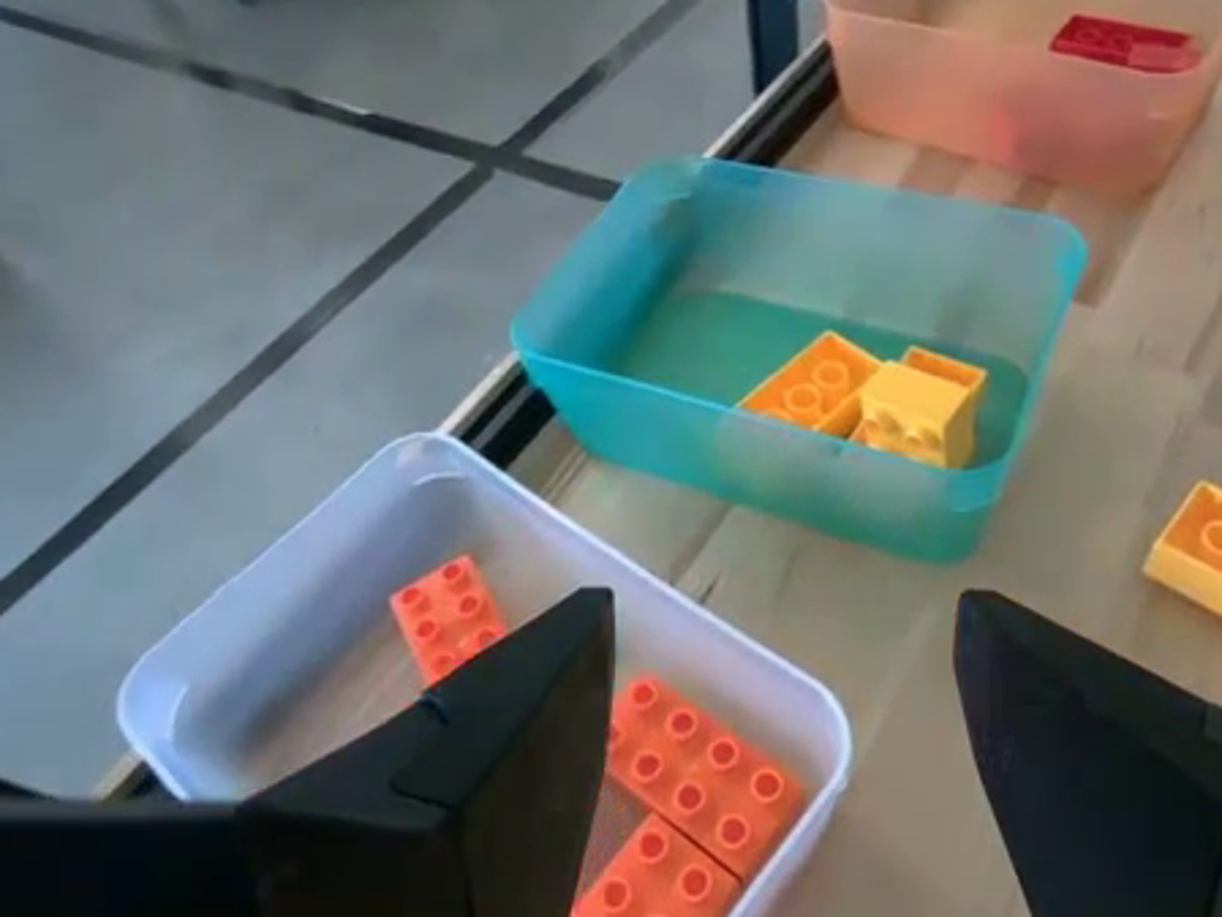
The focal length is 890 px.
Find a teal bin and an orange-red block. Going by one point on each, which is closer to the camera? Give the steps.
Teal bin: at (733, 257), depth ~ 41.0 cm
Orange-red block: at (444, 608), depth ~ 30.9 cm
Comparison: 30.9 < 41.0
Answer: orange-red block
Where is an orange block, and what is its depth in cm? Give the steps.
Pixel: (698, 774)
Edges: (665, 814), (729, 730)
Apparent size = sqrt((729 - 665)**2 + (814 - 730)**2) = 106 px
Physical size ~ 3.0 cm
Distance = focal length * physical size / apparent size = 890 * 3.0 / 106 = 25.2 cm
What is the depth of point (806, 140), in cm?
48.6
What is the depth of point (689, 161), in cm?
38.0
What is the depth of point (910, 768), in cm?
27.5
